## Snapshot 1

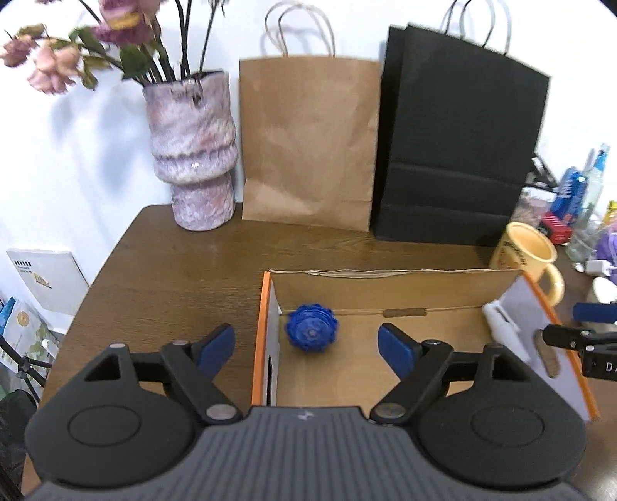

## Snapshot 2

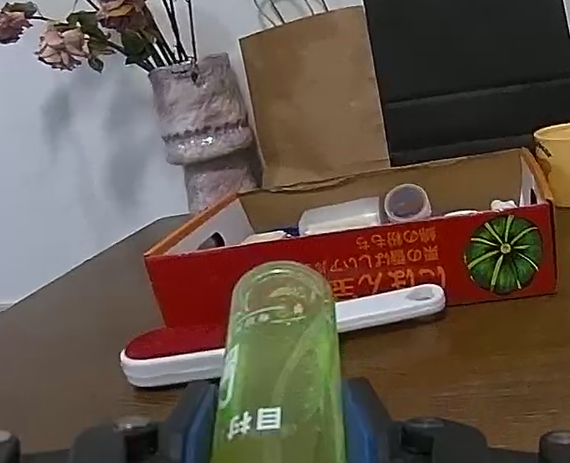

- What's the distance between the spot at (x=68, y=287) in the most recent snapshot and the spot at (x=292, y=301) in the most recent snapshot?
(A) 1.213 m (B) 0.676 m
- B
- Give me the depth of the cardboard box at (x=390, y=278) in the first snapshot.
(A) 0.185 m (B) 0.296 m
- B
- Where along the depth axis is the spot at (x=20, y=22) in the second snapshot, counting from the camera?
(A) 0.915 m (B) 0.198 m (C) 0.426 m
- A
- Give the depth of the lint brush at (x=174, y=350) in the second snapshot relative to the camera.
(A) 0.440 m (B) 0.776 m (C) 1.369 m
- A
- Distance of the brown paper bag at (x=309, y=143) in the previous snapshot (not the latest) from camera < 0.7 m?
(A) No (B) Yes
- B
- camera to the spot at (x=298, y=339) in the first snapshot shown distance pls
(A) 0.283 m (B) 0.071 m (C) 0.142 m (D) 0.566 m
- A
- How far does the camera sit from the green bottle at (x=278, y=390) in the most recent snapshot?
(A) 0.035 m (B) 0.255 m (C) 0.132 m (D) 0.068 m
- C
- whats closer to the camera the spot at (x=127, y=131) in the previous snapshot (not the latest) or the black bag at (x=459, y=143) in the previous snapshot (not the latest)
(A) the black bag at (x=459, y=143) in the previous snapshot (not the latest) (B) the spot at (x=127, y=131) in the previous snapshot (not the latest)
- A
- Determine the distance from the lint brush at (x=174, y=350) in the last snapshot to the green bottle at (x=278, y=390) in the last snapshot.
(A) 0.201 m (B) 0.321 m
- B
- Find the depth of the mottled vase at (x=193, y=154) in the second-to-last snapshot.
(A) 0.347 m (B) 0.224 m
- A
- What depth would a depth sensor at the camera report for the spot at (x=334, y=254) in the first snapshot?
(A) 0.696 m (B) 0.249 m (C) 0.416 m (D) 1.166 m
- C
